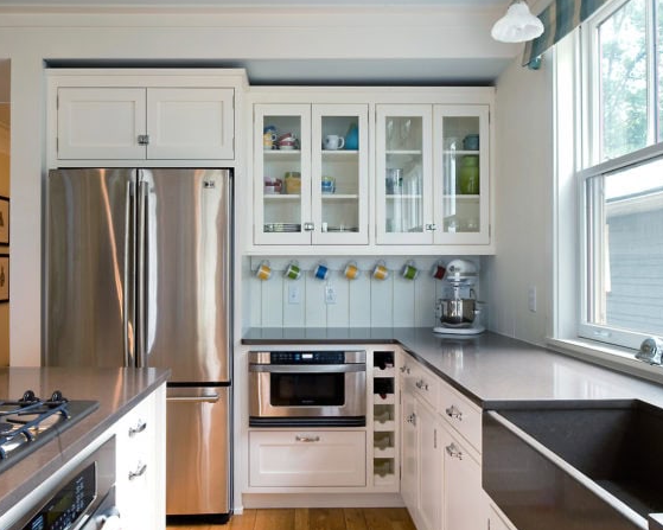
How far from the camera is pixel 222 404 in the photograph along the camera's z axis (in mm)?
2391

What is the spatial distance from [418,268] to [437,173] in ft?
2.06

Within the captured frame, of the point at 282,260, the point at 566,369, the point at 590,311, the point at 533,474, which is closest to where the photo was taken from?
the point at 533,474

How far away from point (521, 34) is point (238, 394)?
202 centimetres

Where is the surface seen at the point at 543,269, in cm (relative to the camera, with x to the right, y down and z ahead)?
(98, 2, 223)

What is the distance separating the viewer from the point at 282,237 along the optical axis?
9.00ft

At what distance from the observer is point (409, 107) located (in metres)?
2.76

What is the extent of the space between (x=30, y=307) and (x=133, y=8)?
1.60m

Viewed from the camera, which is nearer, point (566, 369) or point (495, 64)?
point (566, 369)

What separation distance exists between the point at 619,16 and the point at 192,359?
2.34 metres

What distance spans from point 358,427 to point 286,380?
1.49 ft

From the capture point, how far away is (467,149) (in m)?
2.81

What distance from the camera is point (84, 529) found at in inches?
39.0

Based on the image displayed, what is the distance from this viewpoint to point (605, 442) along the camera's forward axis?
1.29 m

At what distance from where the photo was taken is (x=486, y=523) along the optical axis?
133 centimetres

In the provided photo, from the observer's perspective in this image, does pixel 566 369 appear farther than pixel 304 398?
No

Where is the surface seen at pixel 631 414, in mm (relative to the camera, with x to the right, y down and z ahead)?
(799, 398, 1283)

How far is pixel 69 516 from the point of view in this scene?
0.94m

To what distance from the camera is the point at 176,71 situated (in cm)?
251

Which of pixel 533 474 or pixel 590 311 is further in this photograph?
pixel 590 311

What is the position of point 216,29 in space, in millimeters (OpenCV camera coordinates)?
(-591, -1213, 2483)

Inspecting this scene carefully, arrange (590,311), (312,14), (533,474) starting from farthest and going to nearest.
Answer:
(312,14), (590,311), (533,474)

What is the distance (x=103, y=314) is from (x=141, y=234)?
1.43 feet
